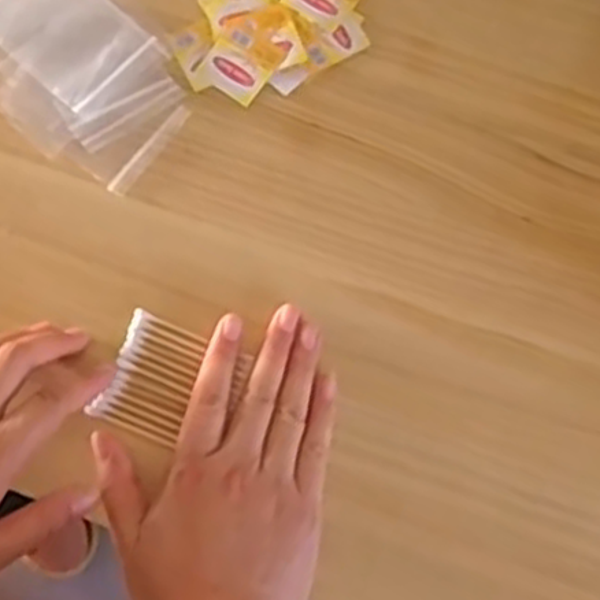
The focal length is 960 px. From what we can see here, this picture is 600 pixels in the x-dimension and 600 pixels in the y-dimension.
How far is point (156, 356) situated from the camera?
1.677ft

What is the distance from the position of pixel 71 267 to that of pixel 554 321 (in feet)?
0.864

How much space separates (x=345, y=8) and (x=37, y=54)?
0.625ft

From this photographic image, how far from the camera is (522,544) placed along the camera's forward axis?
0.522m

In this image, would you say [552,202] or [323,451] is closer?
[323,451]

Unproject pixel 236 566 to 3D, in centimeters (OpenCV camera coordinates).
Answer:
(-3.0, 12.2, 45.9)

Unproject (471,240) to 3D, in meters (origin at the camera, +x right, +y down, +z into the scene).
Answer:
(0.095, -0.034, 0.553)

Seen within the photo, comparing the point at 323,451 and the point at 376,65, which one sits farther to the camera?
the point at 376,65

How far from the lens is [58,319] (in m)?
0.511

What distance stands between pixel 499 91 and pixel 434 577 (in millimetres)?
275

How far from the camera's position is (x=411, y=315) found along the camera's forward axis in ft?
1.776

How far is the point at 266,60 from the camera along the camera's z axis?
1.867 ft

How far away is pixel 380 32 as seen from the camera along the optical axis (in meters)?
0.584

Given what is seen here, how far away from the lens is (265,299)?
527 mm

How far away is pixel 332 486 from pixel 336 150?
0.189m

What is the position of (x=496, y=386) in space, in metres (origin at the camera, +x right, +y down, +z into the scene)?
(0.104, 0.045, 0.538)

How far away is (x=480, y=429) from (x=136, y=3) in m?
0.319

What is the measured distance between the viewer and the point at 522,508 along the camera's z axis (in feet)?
1.728

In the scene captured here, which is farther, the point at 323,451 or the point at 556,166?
the point at 556,166

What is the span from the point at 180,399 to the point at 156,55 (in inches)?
8.11

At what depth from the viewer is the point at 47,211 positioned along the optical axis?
20.75 inches
